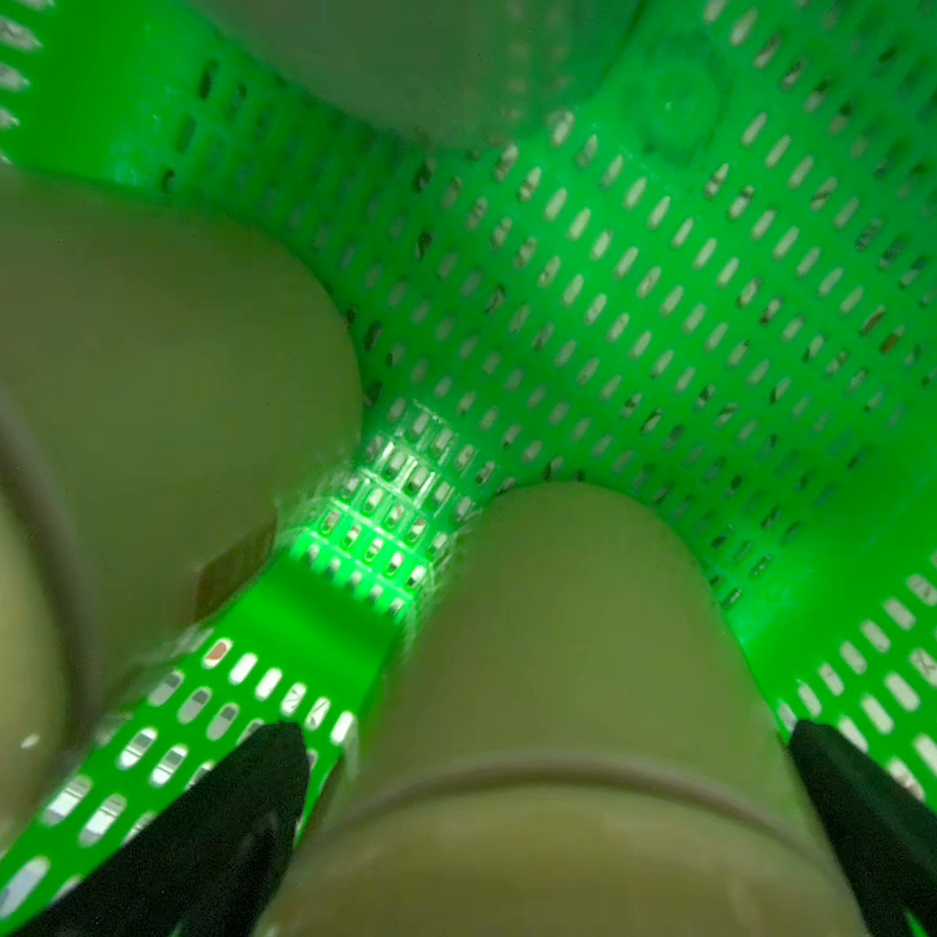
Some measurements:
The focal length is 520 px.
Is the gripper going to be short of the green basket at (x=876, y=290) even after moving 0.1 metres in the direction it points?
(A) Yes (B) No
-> B
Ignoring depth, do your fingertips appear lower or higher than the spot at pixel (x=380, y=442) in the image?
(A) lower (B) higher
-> A
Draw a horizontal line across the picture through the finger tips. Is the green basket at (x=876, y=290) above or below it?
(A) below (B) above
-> B
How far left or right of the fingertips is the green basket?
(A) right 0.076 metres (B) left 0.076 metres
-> A
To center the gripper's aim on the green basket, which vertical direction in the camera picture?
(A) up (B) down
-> A
